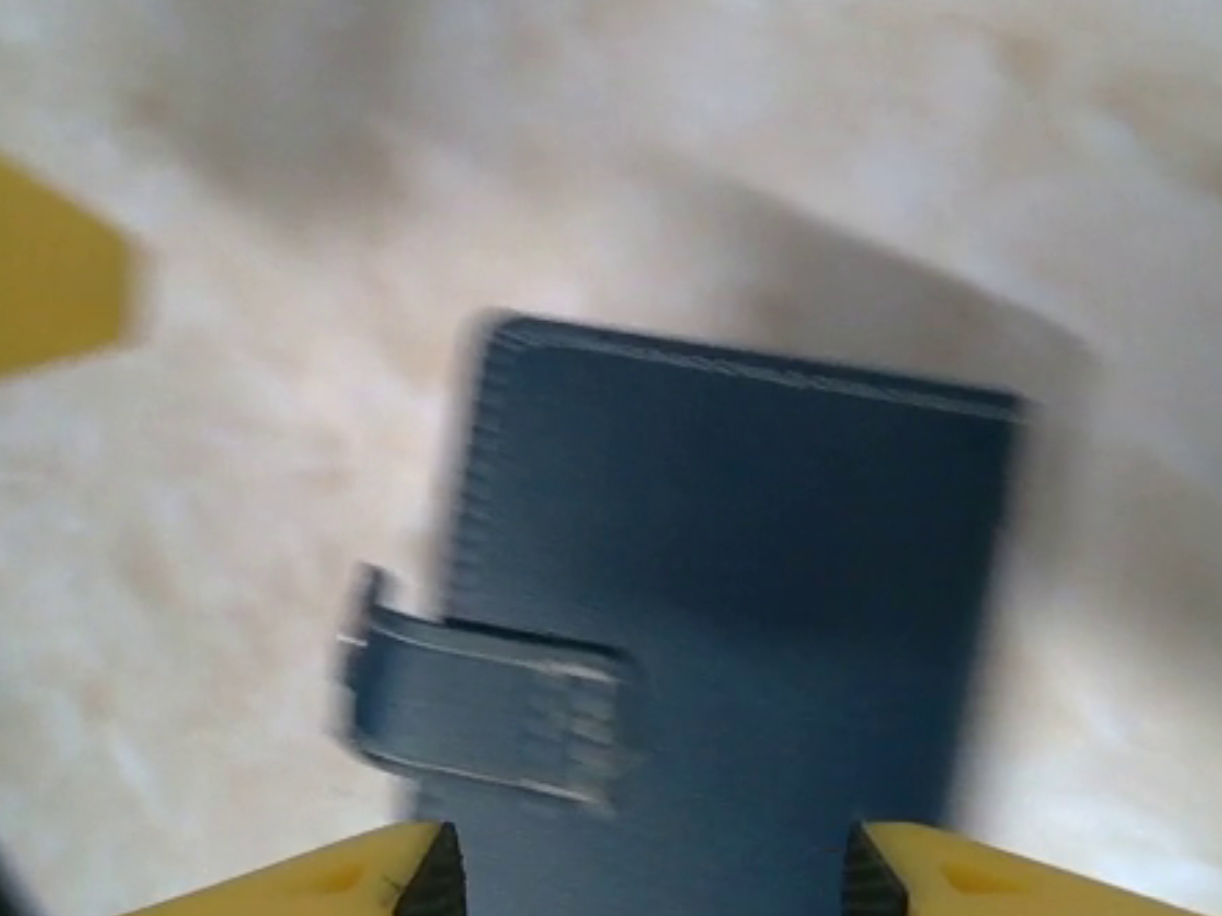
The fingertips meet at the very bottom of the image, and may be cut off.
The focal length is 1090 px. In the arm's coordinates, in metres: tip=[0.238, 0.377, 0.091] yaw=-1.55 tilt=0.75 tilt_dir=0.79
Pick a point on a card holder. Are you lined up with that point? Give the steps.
Card holder: at (718, 624)
Where the gripper would land if lowered vertically: (864, 774)
Error right in the picture ~ -0.016 m
Error up in the picture ~ 0.018 m
Picture right, in the arm's axes = (cos(yaw), sin(yaw)) = (cos(-1.55), sin(-1.55)) = (0.021, -1.000)
Picture up, in the arm's axes = (-sin(yaw), cos(yaw)) = (1.000, 0.021)
Move = error right * picture right + error up * picture up = -0.016 * (0.021, -1.000) + 0.018 * (1.000, 0.021) = (0.018, 0.016) m
Target = tip + move = (0.238, 0.377) + (0.018, 0.016) = (0.256, 0.393) m
Length of the move = sqrt(0.018**2 + 0.016**2) = 0.024 m
Lined up (within 0.02 m)? 0.024 >= 0.02, so no
